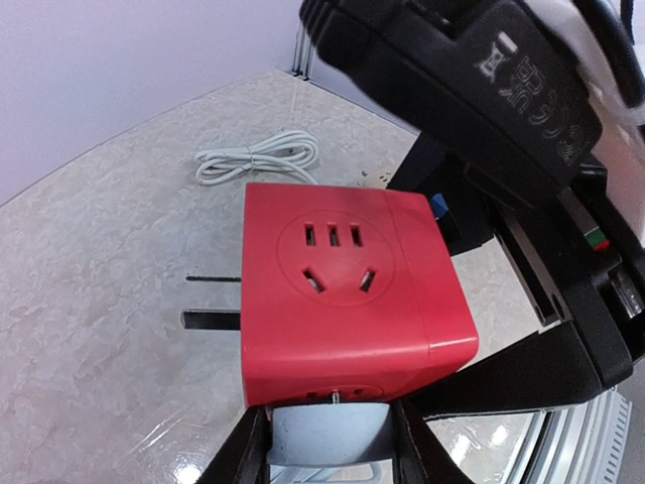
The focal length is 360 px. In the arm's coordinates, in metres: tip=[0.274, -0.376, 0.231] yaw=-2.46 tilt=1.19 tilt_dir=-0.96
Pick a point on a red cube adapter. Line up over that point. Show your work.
Red cube adapter: pixel (355, 308)
Where the gripper would land: (328, 419)
Error right in the image ≈ 0.001 m
Error up in the image ≈ 0.019 m
Image right, in the arm's axes = (cos(yaw), sin(yaw)) = (cos(-2.46), sin(-2.46)) = (-0.777, -0.630)
Image up, in the arm's axes = (-sin(yaw), cos(yaw)) = (0.630, -0.777)
Move = error right · image right + error up · image up = 0.001 · (-0.777, -0.630) + 0.019 · (0.630, -0.777) = (0.011, -0.015) m
Target = tip + move = (0.274, -0.376) + (0.011, -0.015) = (0.285, -0.391) m
Length of the move = √(0.011² + (-0.015)²) = 0.019 m
Lined up before the move (within 0.02 m)? 0.019 < 0.02, so yes
